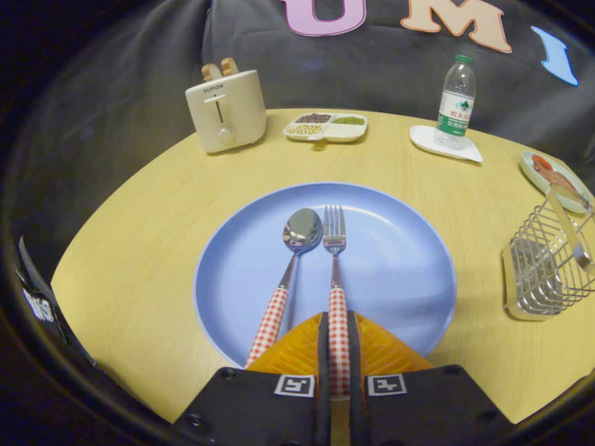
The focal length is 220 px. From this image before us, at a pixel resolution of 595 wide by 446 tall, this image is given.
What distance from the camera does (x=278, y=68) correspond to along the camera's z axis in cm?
57.1

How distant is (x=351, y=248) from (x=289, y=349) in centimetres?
13.0

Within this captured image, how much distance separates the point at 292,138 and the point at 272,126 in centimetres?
13.6

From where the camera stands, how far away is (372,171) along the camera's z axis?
1.010 ft

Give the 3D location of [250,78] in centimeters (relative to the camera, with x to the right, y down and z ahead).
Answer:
(-10.2, -29.9, 32.3)

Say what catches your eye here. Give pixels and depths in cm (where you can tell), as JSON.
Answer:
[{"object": "plate", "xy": [409, 274], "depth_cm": 16.9}, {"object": "spoon", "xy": [293, 266], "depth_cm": 19.2}, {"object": "fork", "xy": [335, 274]}]

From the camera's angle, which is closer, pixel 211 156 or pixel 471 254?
pixel 471 254

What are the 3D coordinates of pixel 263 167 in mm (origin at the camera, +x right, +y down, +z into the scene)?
(-58, -103, 356)

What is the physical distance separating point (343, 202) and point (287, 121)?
41.1 cm

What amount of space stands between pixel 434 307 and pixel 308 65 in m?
0.761

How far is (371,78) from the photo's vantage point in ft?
1.650

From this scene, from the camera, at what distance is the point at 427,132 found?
392 mm

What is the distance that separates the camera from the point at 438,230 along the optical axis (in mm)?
210

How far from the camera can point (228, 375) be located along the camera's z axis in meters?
0.067

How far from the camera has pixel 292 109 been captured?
2.061ft

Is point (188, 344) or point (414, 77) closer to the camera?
point (188, 344)

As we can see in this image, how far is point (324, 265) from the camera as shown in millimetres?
196
